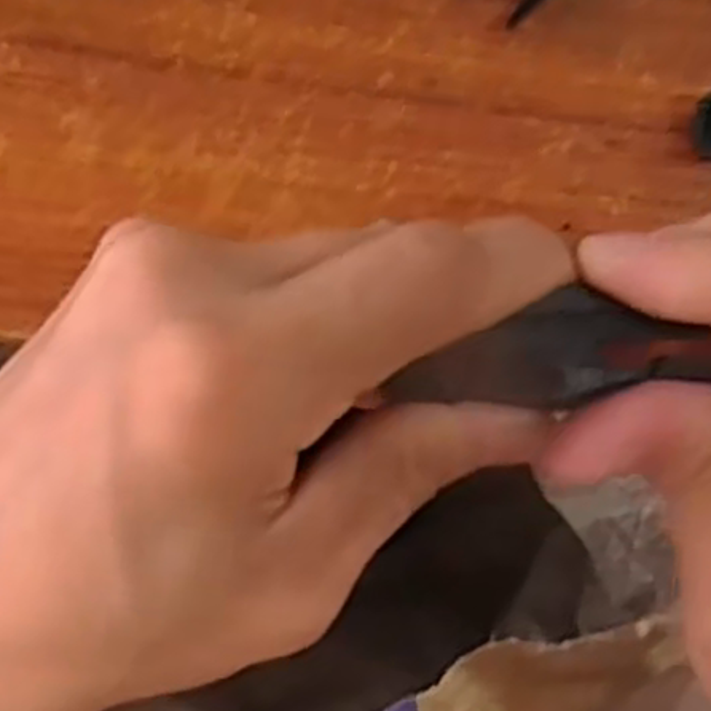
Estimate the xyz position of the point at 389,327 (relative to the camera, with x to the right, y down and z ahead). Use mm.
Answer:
(5, -4, 156)

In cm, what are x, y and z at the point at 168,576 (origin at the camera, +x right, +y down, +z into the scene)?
(-2.6, 3.1, 15.1)

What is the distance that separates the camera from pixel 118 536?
5.81 inches

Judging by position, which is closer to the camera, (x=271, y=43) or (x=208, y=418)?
(x=208, y=418)

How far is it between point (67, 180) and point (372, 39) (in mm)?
74

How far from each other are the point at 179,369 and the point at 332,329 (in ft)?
0.073

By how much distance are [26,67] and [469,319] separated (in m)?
0.134

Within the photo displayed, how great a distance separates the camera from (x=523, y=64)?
0.845ft

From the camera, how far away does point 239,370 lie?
0.473 feet

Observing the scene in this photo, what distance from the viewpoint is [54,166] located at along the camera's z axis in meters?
0.248

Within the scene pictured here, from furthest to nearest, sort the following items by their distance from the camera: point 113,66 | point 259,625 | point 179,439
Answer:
point 113,66
point 259,625
point 179,439

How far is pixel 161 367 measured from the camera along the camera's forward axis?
0.143m

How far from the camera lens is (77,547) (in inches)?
5.84

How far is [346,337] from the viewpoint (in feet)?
0.499

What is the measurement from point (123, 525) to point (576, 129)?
0.515ft

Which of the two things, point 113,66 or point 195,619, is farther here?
point 113,66

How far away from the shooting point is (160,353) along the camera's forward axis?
0.143m

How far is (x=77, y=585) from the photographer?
15.0 centimetres

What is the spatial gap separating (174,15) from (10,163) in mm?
48

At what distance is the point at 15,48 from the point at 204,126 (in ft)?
0.145

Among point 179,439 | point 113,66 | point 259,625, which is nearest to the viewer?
point 179,439

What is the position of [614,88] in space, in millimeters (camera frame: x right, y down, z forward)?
(57, -58, 260)
